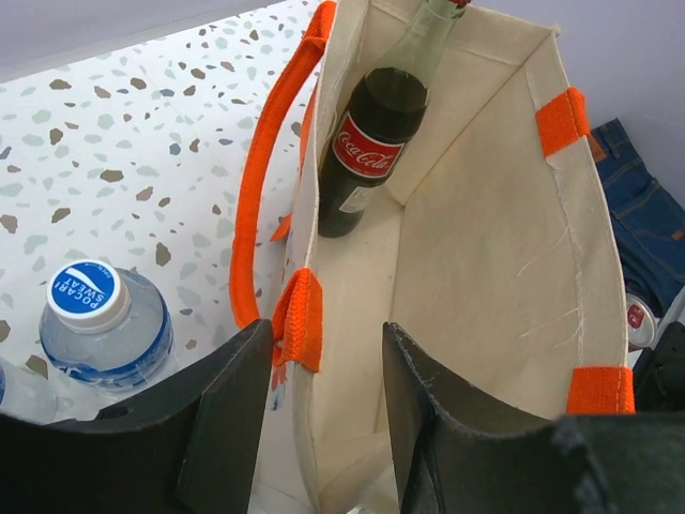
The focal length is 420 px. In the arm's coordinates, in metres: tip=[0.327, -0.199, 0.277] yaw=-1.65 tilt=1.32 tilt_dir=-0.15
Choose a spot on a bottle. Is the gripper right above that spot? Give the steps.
Bottle: at (381, 118)
Spot straight below the gripper: (315, 342)
Error right in the image ≈ 0.055 m
Error up in the image ≈ 0.186 m
Image right, in the arm's axes = (cos(yaw), sin(yaw)) = (cos(-1.65), sin(-1.65)) = (-0.079, -0.997)
Image up, in the arm's axes = (-sin(yaw), cos(yaw)) = (0.997, -0.079)
Move = error right * image right + error up * image up = 0.055 * (-0.079, -0.997) + 0.186 * (0.997, -0.079) = (0.181, -0.070) m
Goal = tip + move = (0.327, -0.199) + (0.181, -0.070) = (0.508, -0.269) m
Length of the move = sqrt(0.181^2 + (-0.070)^2) = 0.194 m
Lined up (within 0.02 m)? 0.194 >= 0.02, so no
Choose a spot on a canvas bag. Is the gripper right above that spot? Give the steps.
Canvas bag: at (484, 248)
Spot straight below the gripper: (315, 342)
Error right in the image ≈ 0.157 m
Error up in the image ≈ 0.115 m
Image right, in the arm's axes = (cos(yaw), sin(yaw)) = (cos(-1.65), sin(-1.65)) = (-0.079, -0.997)
Image up, in the arm's axes = (-sin(yaw), cos(yaw)) = (0.997, -0.079)
Move = error right * image right + error up * image up = 0.157 * (-0.079, -0.997) + 0.115 * (0.997, -0.079) = (0.102, -0.166) m
Goal = tip + move = (0.327, -0.199) + (0.102, -0.166) = (0.429, -0.365) m
Length of the move = sqrt(0.102^2 + (-0.166)^2) = 0.195 m
Lined up (within 0.02 m)? 0.195 >= 0.02, so no
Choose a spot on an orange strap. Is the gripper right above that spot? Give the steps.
Orange strap: at (562, 120)
Spot straight below the gripper: (315, 342)
Error right in the image ≈ 0.162 m
Error up in the image ≈ 0.160 m
Image right, in the arm's axes = (cos(yaw), sin(yaw)) = (cos(-1.65), sin(-1.65)) = (-0.079, -0.997)
Image up, in the arm's axes = (-sin(yaw), cos(yaw)) = (0.997, -0.079)
Move = error right * image right + error up * image up = 0.162 * (-0.079, -0.997) + 0.160 * (0.997, -0.079) = (0.147, -0.174) m
Goal = tip + move = (0.327, -0.199) + (0.147, -0.174) = (0.474, -0.373) m
Length of the move = sqrt(0.147^2 + (-0.174)^2) = 0.228 m
Lined up (within 0.02 m)? 0.228 >= 0.02, so no
